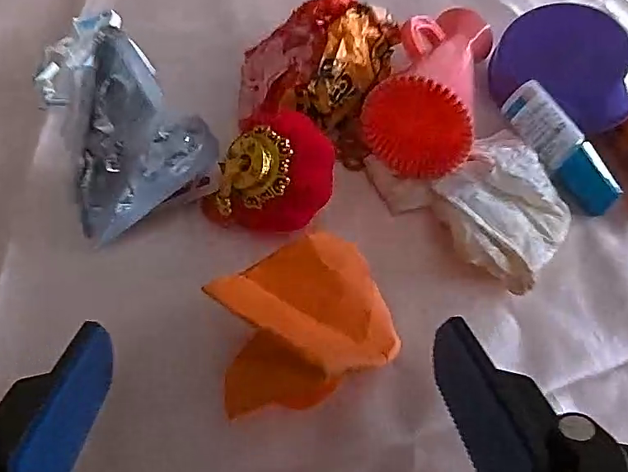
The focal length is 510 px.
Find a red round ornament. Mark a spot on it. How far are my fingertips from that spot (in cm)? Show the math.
Where the fingertips would meet: at (276, 327), depth ≈ 13.1 cm
Red round ornament: at (273, 171), depth ≈ 14.3 cm
Forward = object depth − fingertip depth = 14.3 − 13.1 = 1.2 cm
Right of the fingertips ≈ -0.1 cm
Down from the fingertips ≈ -4.1 cm
Distance = √(forward² + right² + down²) = √(1.2² + (-0.1)² + (-4.1)²) = 4.3 cm
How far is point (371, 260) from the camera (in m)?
0.155
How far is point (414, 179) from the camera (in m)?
0.166
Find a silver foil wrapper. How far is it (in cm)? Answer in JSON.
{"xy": [120, 134], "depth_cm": 13.2}
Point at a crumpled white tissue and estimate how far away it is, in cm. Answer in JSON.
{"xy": [503, 212], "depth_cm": 15.2}
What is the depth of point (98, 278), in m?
0.146
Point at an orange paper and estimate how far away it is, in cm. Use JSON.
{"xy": [306, 323], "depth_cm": 11.9}
